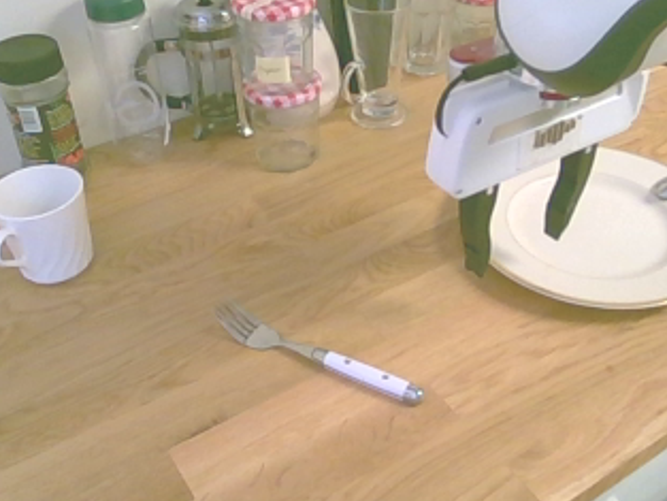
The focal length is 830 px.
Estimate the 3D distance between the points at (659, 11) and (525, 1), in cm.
7.1
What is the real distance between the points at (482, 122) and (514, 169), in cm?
6.5
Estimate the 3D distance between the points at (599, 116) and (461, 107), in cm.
14.3
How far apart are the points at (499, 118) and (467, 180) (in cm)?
5.0
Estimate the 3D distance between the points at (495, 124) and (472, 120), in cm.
2.8
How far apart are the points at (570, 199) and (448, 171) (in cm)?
16.1
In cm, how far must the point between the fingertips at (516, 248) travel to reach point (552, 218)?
4.3
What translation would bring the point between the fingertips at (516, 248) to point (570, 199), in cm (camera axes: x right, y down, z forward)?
4.2, -4.2, -1.3
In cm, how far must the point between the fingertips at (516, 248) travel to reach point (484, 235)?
6.7
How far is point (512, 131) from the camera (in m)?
0.603
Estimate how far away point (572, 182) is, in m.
0.690
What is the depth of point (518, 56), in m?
0.459
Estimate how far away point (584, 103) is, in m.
0.636
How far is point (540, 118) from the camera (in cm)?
61.5
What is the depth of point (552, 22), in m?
0.428
